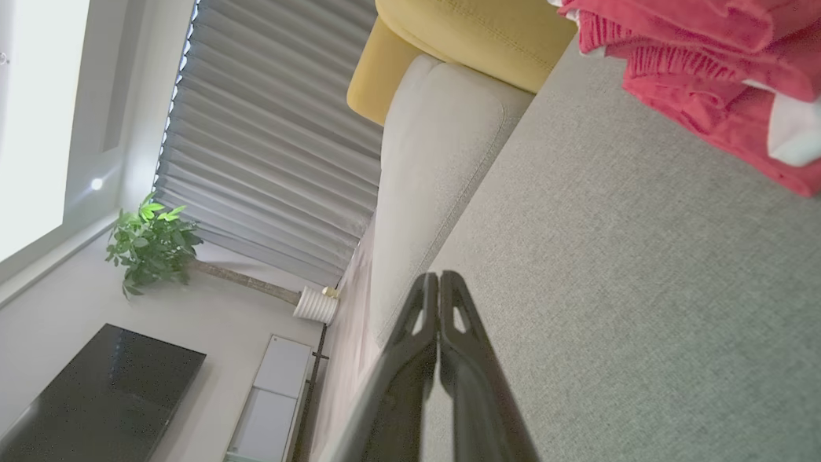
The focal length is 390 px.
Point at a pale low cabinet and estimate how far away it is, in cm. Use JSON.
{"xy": [262, 411], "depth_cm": 251.1}
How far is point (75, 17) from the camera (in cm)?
238.2
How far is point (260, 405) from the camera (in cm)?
253.2
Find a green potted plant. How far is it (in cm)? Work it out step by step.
Pixel: (152, 246)
Endpoints: (135, 212), (173, 281)
Size in pixels = √((173 - 135)² + (281 - 212)²) = 79 px
Actual size ≈ 66.6 cm
Depth = focal length × actual size / size in pixels = 390 × 66.6 / 79 = 328.8 cm
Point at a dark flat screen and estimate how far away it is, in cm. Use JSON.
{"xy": [89, 411], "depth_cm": 226.6}
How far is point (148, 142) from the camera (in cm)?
364.4
